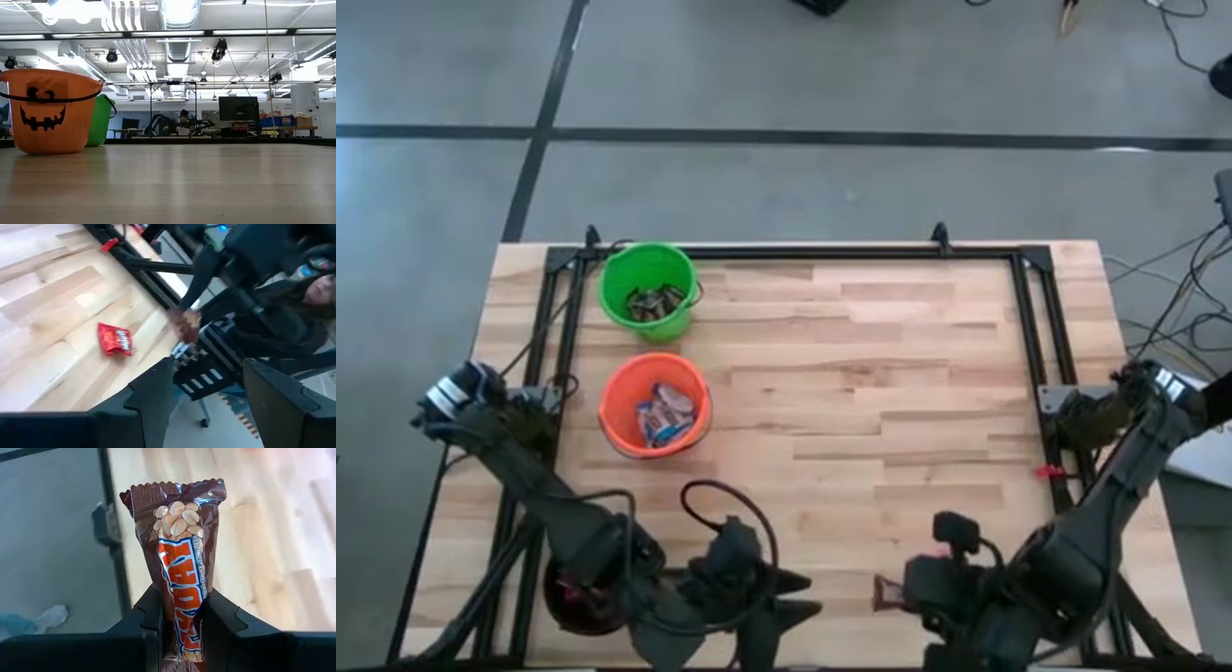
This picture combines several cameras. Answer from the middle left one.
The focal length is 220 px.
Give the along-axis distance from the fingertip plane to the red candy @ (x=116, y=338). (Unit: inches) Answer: 11.8 in more.
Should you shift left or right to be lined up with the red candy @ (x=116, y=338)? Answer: Left, judging by the image.
